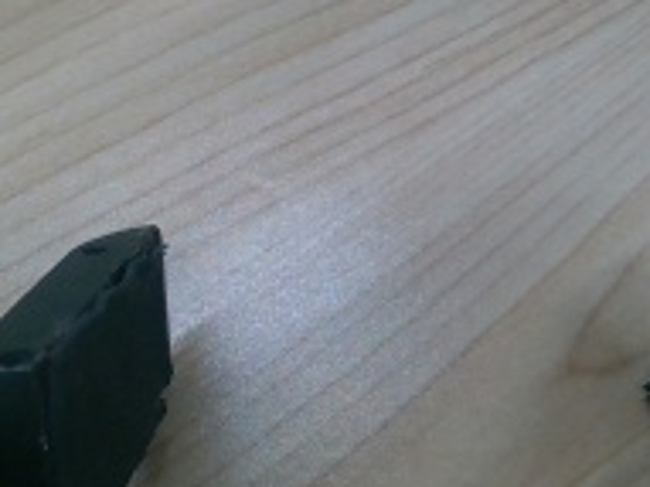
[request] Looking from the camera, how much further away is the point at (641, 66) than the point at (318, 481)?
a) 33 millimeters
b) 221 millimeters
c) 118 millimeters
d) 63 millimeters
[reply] a)
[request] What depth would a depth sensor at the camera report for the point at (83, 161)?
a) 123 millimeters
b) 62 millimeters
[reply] a)
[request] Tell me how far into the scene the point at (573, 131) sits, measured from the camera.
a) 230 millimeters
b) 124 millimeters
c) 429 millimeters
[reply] b)
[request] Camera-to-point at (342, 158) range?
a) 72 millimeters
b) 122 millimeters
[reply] b)
